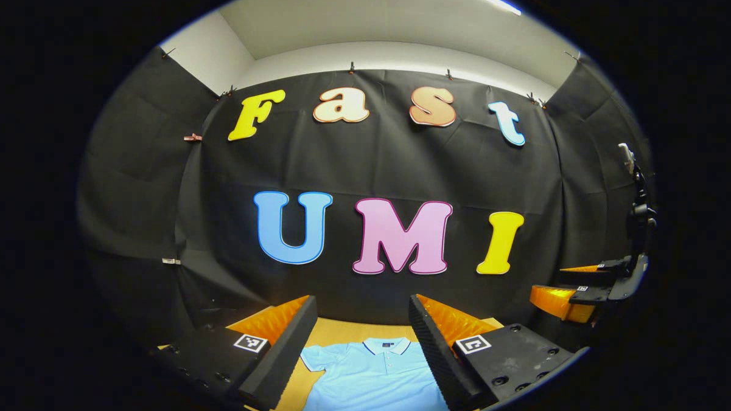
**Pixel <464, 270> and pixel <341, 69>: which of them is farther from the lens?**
Pixel <341, 69>

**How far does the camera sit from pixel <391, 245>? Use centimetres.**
Around 68.5 centimetres

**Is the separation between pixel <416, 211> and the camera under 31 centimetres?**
No

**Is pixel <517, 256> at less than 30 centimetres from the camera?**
No

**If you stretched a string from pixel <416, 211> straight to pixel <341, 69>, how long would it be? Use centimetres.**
Around 92.4 centimetres

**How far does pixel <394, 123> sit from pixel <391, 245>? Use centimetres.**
Around 54.6 centimetres

